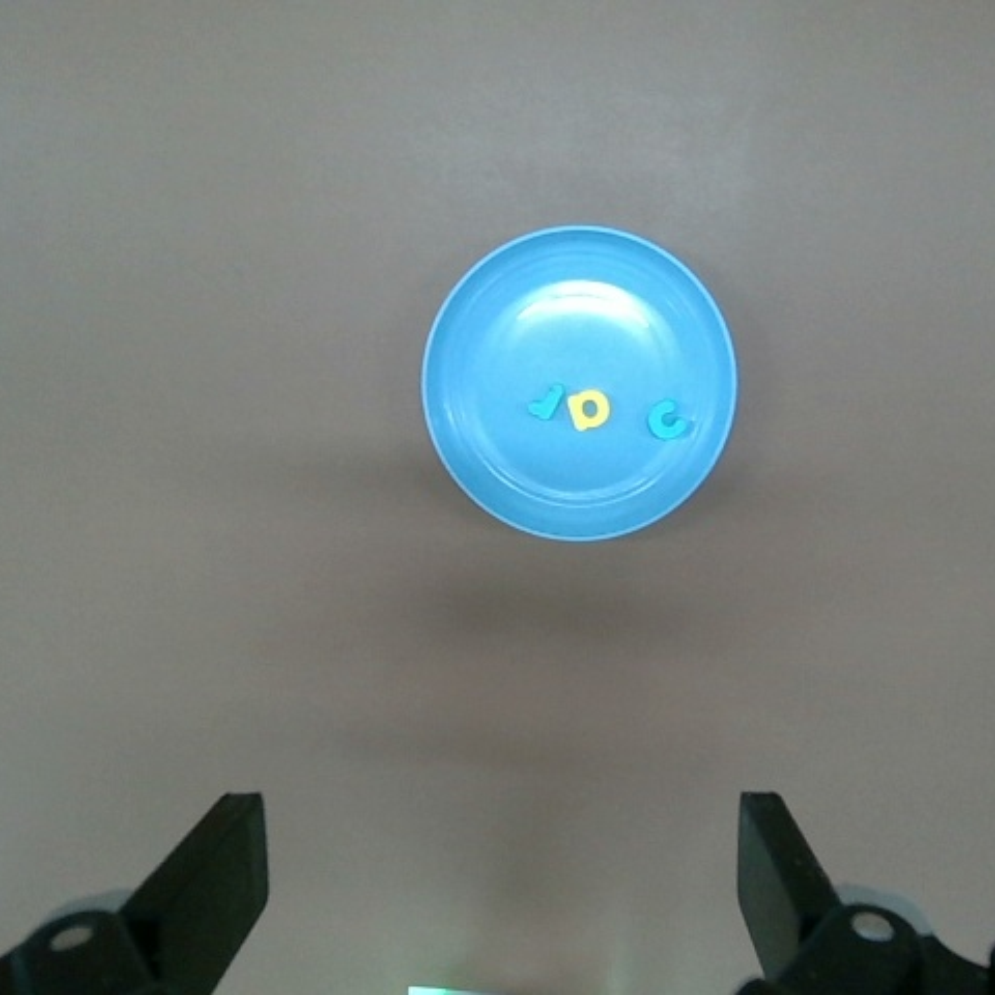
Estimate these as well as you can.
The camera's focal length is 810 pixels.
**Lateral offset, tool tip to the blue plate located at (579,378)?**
Probably 2.5 centimetres to the right.

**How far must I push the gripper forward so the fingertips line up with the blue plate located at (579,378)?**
That'd be 37.0 centimetres.

